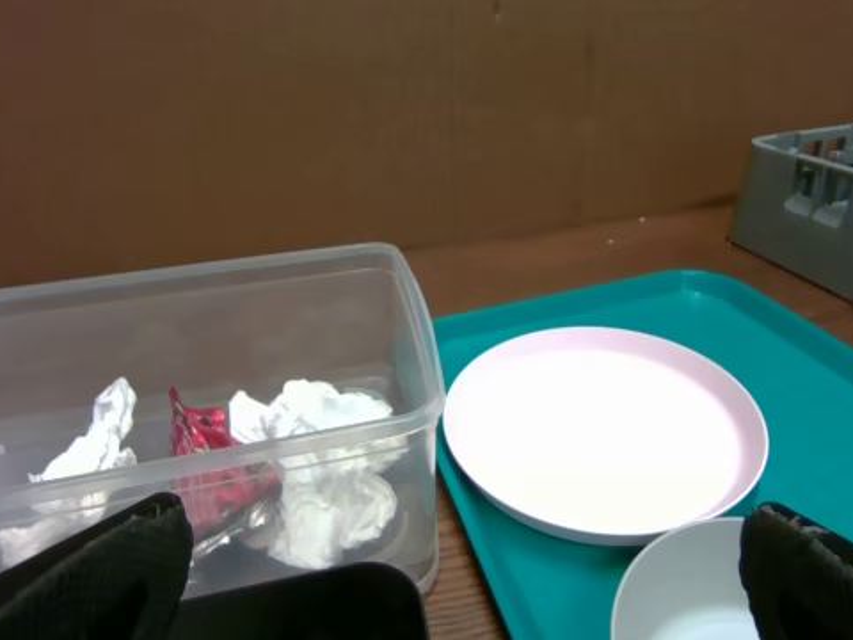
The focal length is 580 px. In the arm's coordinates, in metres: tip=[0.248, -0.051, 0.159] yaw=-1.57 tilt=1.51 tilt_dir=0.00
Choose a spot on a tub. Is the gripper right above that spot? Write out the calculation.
Tub: pixel (416, 338)
Going straight down, the gripper lands: below the picture
Gap right in the picture ≈ -0.026 m
Gap up in the picture ≈ 0.164 m
Picture right, in the arm's axes = (cos(yaw), sin(yaw)) = (cos(-1.57), sin(-1.57)) = (0.001, -1.000)
Picture up, in the arm's axes = (-sin(yaw), cos(yaw)) = (1.000, 0.001)
Move = gap right × picture right + gap up × picture up = -0.026 × (0.001, -1.000) + 0.164 × (1.000, 0.001) = (0.164, 0.026) m
New position = tip + move = (0.248, -0.051) + (0.164, 0.026) = (0.412, -0.025) m
Length of the move = √(0.164² + 0.026²) = 0.166 m
Lined up (within 0.02 m)? 0.166 ≥ 0.02, so no
